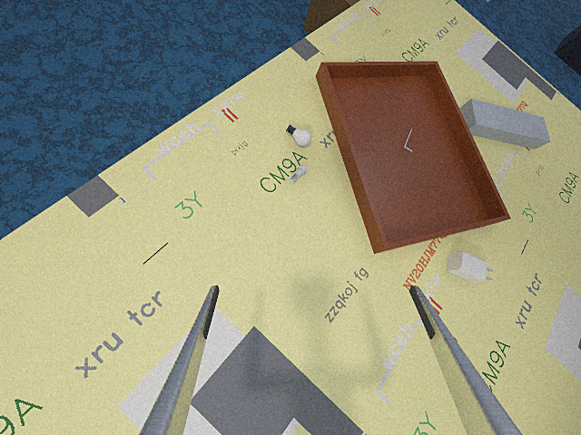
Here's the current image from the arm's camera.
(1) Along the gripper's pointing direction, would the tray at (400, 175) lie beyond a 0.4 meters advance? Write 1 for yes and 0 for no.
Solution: 0
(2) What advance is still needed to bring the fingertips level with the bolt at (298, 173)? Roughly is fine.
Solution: 24 centimeters in the pointing direction.
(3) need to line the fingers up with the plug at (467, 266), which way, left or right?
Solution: That's right.
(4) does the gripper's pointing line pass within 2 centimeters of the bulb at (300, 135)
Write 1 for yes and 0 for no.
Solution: 1
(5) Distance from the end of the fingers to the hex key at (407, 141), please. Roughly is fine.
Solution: roughly 37 centimeters
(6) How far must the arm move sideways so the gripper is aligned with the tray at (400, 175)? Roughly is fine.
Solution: Maybe 16 centimeters right.
